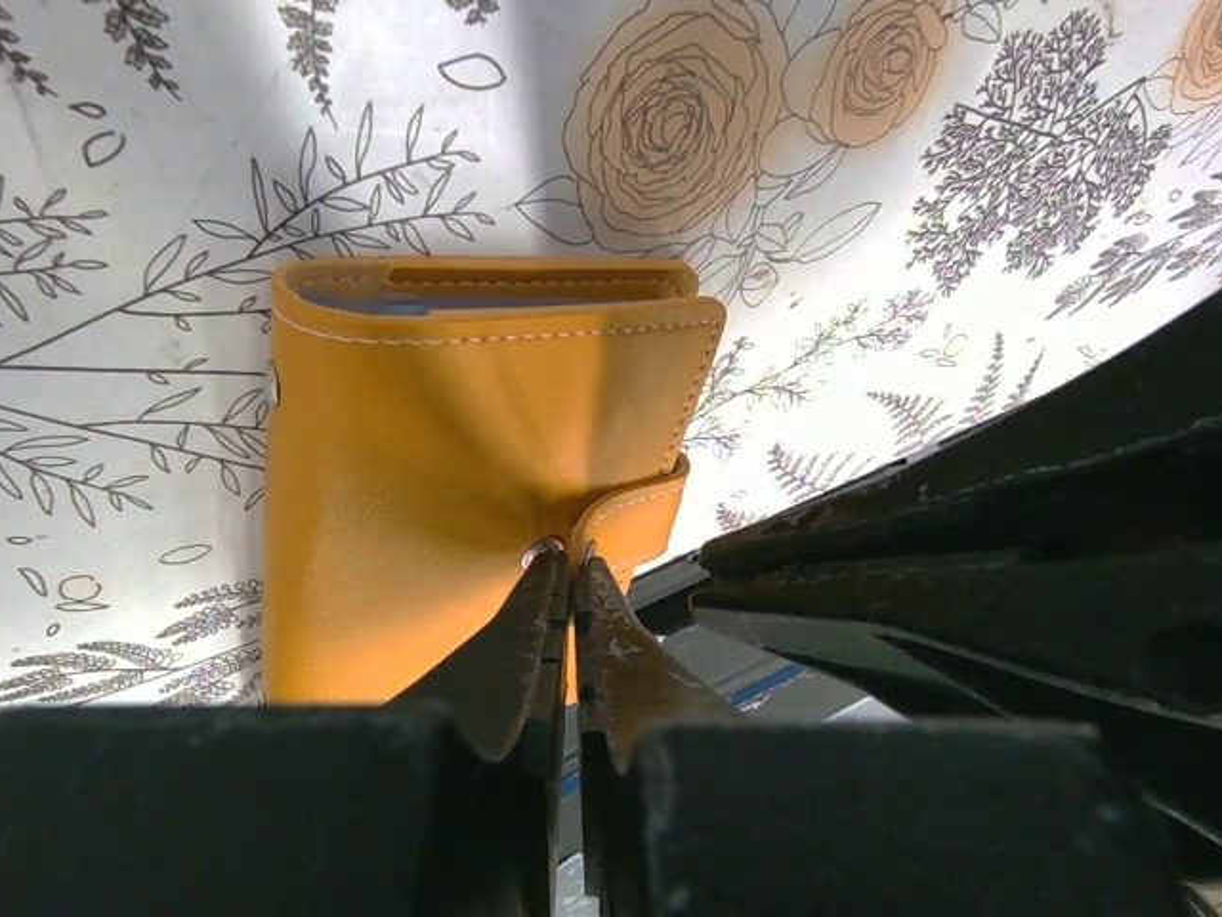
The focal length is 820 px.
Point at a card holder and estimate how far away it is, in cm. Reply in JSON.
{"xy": [484, 409], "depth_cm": 12.3}
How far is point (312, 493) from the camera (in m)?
0.124
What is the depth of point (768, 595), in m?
0.125
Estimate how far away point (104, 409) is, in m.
0.115
